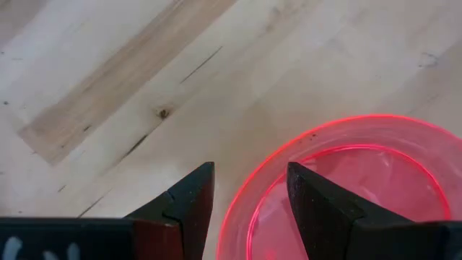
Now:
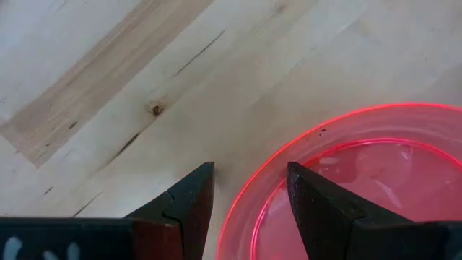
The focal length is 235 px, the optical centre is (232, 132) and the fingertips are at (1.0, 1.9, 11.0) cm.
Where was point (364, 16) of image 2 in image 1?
[338, 35]
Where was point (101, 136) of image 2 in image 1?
[112, 137]
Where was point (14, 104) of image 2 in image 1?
[34, 109]
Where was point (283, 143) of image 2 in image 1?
[277, 145]
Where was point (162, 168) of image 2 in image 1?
[166, 166]
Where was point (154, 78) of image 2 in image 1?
[162, 85]
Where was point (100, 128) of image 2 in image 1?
[111, 131]
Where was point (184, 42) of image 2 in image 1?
[188, 55]
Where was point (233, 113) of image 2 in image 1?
[230, 116]
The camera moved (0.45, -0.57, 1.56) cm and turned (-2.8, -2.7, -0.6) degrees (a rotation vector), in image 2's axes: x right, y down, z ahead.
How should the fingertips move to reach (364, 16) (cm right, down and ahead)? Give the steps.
In image 1: (338, 35)
Lens distortion: small
With the camera's turn undone = (338, 35) rotated by (2.8, 2.7, 0.6) degrees = (355, 20)
Disparity in x = 355 - 364 = -9 px, too small to triangulate
Depth ≈ 9.9 cm
Right of the camera = (x - centre x) · depth / focal length = (364 - 232) · 9.9 / 235 = 5.6 cm
Down from the camera = (y - centre y) · depth / focal length = (16 - 132) · 9.9 / 235 = -4.9 cm
From the fingertips = (right, down, depth) - fingertips = (5.6, -4.9, 9.9) - (1.0, 1.9, 11.0) = (4.6, -6.8, -1.1) cm
Is that point where the fingertips would close? no
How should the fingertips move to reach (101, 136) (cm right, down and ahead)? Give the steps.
In image 1: (112, 137)
Lens distortion: small
With the camera's turn undone = (112, 137) rotated by (2.8, 2.7, 0.6) degrees = (126, 124)
Disparity in x = 126 - 101 = 25 px
Pixels from centre = 126 - 232 = -106 px
Depth = (focal length · move right - pixels from centre · move ahead) / disparity = (235 · 0.45 - (-106) · 1.56) / 25 = (105.75 - (-165.36)) / 25 = 271.11 / 25 = 10.8 cm
Right of the camera = (x - centre x) · depth / focal length = (101 - 232) · 10.8 / 235 = -6.0 cm
Down from the camera = (y - centre y) · depth / focal length = (136 - 132) · 10.8 / 235 = 0.2 cm
From the fingertips = (right, down, depth) - fingertips = (-6.0, 0.2, 10.8) - (1.0, 1.9, 11.0) = (-7.0, -1.7, -0.2) cm
Is that point where the fingertips would close? no
